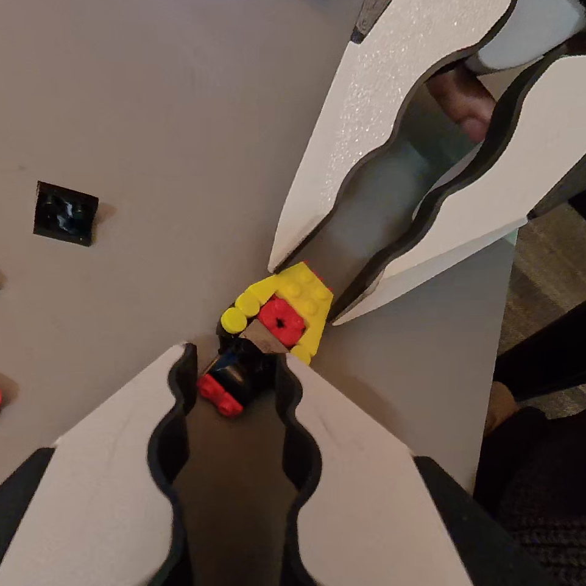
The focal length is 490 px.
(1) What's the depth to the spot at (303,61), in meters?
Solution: 0.251m
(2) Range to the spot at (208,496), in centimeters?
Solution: 13.5cm
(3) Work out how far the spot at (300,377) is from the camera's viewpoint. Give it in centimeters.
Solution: 11.8cm
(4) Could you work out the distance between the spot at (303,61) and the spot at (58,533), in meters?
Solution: 0.231m
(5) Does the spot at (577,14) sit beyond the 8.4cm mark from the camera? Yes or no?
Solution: yes
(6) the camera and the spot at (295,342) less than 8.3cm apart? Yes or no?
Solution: no
